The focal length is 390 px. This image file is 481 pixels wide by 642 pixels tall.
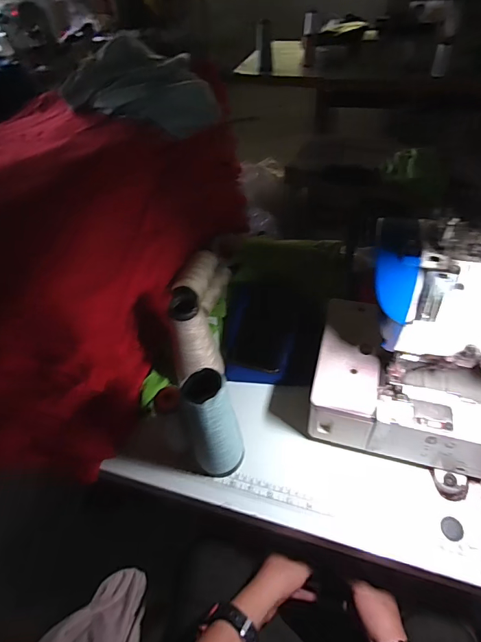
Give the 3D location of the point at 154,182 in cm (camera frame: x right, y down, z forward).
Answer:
(-12.6, -20.3, 55.3)

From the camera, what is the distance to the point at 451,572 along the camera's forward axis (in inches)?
18.00

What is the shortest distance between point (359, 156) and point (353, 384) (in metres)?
1.578

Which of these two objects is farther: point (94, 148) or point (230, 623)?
point (94, 148)

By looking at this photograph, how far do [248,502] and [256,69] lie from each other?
165.1cm

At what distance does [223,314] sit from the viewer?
0.729 m

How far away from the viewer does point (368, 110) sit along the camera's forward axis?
1.663 metres

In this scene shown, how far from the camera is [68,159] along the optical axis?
1.755 feet

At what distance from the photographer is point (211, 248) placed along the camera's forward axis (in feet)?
2.328

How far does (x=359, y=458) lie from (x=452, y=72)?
1.560 m

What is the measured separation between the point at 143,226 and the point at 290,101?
176.2cm

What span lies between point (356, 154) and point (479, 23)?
2.088ft

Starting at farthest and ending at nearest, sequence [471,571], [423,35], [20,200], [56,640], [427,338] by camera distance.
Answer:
[423,35]
[56,640]
[20,200]
[471,571]
[427,338]

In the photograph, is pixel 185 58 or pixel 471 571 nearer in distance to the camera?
pixel 471 571

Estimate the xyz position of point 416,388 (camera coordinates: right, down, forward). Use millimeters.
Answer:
(213, 79, 485)

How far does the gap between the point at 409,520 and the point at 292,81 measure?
1.967m

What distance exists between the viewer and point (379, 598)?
20.06 inches

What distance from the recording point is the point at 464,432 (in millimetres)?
448

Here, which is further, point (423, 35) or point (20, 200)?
point (423, 35)

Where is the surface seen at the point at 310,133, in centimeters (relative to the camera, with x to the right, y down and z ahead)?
(36.3, -98.1, 195.2)

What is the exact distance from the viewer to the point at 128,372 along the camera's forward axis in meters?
0.539

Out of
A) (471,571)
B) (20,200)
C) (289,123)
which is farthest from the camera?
(289,123)

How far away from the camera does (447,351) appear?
40.4cm
